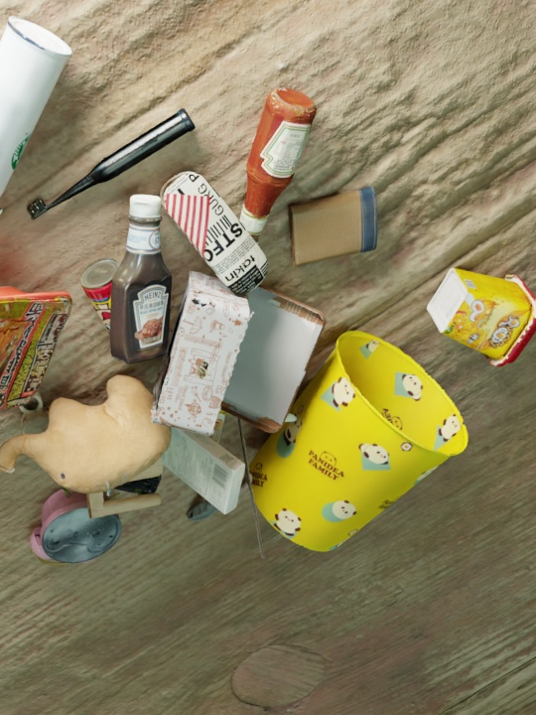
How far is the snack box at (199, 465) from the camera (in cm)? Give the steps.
Opposite edges: (170, 440), (240, 493)
Real size parallel to the image plane: about 12.2 cm
Size in the image = sqrt((240 - 170)^2 + (493 - 440)^2) = 88 px
Focal length: about 910 px
Distance from the camera = focal length * real size / size in the image = 910 * 12.2 / 88 = 126.2 cm
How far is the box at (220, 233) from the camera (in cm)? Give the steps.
Opposite edges: (172, 177), (257, 286)
Real size parallel to the image plane: about 16.5 cm
Size in the image = sqrt((257 - 172)^2 + (286 - 177)^2) = 138 px
Distance from the camera = focal length * real size / size in the image = 910 * 16.5 / 138 = 108.8 cm
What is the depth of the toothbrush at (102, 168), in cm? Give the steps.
Opposite edges: (29, 216), (190, 117)
Real size parallel to the image plane: about 21.2 cm
Size in the image = sqrt((190 - 29)^2 + (216 - 117)^2) = 189 px
Distance from the camera = focal length * real size / size in the image = 910 * 21.2 / 189 = 102.1 cm
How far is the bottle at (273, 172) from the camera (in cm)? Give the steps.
Opposite edges: (297, 90), (248, 232)
Real size parallel to the image plane: about 17.8 cm
Size in the image = sqrt((297 - 248)^2 + (232 - 90)^2) = 150 px
Distance from the camera = focal length * real size / size in the image = 910 * 17.8 / 150 = 108.0 cm
